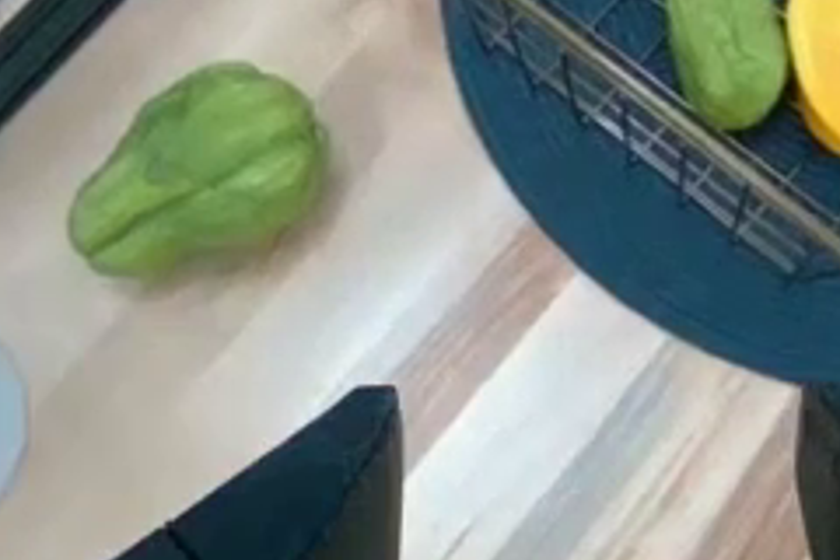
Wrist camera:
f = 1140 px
> Would a 30mm gap between the fingers be wide enough for the green fruit at pixel [208, 180]? Write 1 for yes and 0 for no.
0
> Which way must the green fruit at pixel [208, 180] move to be centred horizontally in the photo, right or left?
right
